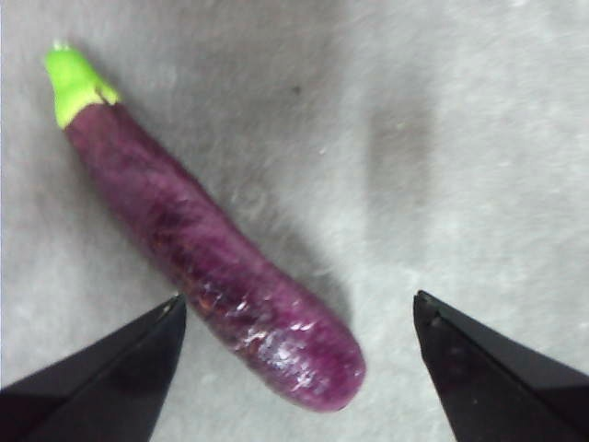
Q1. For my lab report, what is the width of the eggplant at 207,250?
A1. 3.0 centimeters

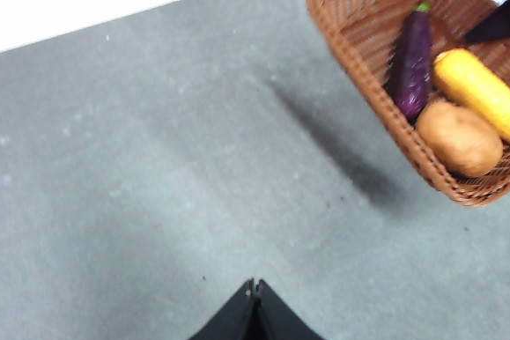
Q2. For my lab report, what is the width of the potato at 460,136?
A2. 5.5 centimeters

